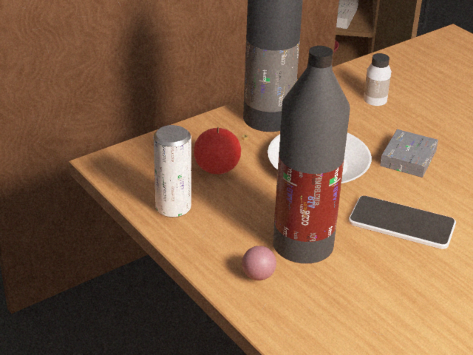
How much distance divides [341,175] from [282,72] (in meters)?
0.32

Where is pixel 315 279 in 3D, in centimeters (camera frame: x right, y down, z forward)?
(10.8, 14.1, 126.2)

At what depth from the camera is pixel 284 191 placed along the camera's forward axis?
4.051 ft

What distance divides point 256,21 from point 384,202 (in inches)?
13.74

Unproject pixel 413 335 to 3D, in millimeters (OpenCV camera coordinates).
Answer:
(228, 203, 1181)

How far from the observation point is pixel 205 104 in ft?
6.92

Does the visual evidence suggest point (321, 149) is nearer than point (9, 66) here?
Yes

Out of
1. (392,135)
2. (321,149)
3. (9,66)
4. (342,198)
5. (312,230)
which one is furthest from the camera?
(9,66)

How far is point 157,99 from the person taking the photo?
6.596 feet

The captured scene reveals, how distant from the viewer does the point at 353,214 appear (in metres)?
1.37

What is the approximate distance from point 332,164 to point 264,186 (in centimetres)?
25.2

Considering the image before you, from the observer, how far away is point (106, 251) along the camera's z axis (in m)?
2.15

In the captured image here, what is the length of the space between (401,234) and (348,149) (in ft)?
0.72

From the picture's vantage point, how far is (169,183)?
1323 millimetres

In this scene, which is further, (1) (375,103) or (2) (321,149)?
(1) (375,103)

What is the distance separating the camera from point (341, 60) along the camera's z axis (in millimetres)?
3043

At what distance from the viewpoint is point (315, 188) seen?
1.21 metres
